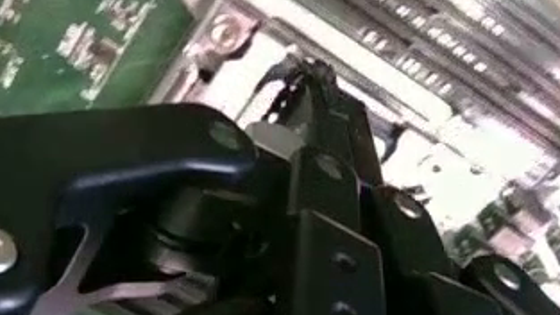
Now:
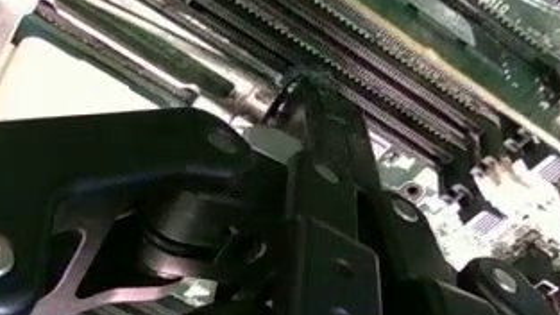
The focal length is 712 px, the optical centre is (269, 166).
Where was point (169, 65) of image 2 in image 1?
[381, 103]
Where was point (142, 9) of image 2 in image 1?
[368, 56]
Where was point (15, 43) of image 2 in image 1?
[258, 88]
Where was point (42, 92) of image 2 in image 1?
hidden
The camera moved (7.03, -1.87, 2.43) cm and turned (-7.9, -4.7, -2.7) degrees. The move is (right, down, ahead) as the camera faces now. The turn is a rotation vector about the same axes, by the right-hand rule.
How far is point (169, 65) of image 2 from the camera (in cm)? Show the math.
Match in image 1: (381, 103)
Lens distortion: small
Without the rotation = (381, 103) rotated by (7.9, 4.7, 2.7) degrees = (450, 7)
Shift in x = 450 − 169 = 281 px
Pixels from centre = 450 − 269 = 181 px
Depth = (focal length × move right − pixels from centre × move ahead) / shift = (712 × 7.03 − 181 × 2.43) / 281 = (5005.36 − 439.83) / 281 = 4565.53 / 281 = 16.2 cm
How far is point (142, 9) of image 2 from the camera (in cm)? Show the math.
Match in image 1: (368, 56)
Lens distortion: small
Without the rotation = (368, 56) rotated by (7.9, 4.7, 2.7) degrees = (440, -43)
Shift in x = 440 − 142 = 298 px
Pixels from centre = 440 − 269 = 171 px
Depth = (focal length × move right − pixels from centre × move ahead) / shift = (712 × 7.03 − 171 × 2.43) / 298 = (5005.36 − 415.53) / 298 = 4589.83 / 298 = 15.4 cm
